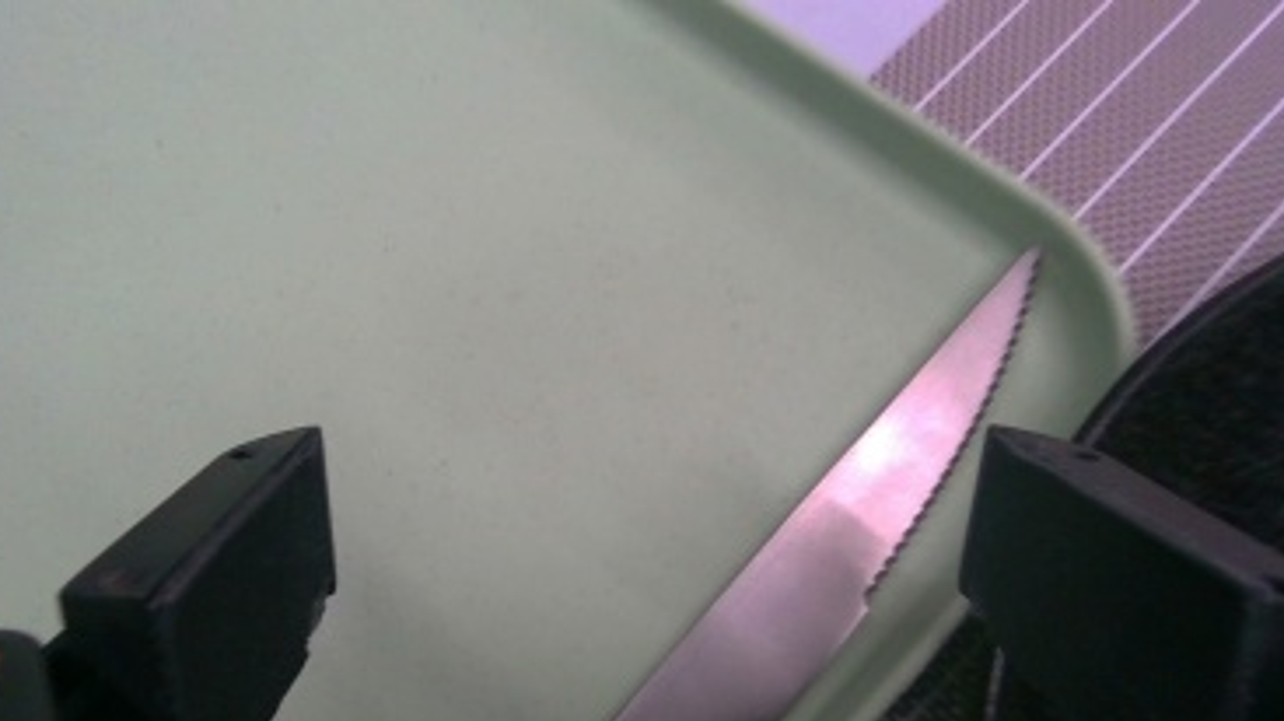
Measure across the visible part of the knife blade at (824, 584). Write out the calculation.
Real span ~ 2.0 cm
Edges: (772, 539), (861, 617)
Span in the image = sqrt((861 - 772)**2 + (617 - 539)**2) = 118 px
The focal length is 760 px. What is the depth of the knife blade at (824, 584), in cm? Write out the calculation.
Depth = focal length * real span / span in the image = 760 * 2.0 / 118 = 12.9 cm
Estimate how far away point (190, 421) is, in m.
0.163
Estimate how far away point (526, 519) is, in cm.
14.7
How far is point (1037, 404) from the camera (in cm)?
13.5
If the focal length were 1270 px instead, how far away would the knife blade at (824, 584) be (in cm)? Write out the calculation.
Depth = focal length * real span / span in the image = 1270 * 2.0 / 118 = 21.5 cm
